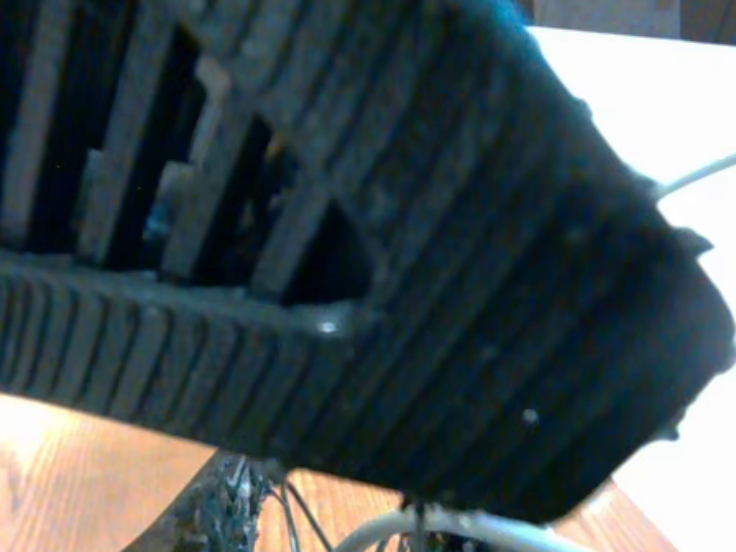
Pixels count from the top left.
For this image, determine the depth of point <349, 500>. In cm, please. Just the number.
46.8
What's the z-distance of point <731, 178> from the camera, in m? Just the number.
0.411
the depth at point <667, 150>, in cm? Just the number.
46.0
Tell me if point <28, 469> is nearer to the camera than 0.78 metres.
Yes.
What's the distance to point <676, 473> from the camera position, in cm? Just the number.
46.6
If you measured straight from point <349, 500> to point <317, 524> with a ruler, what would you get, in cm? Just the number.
3.9
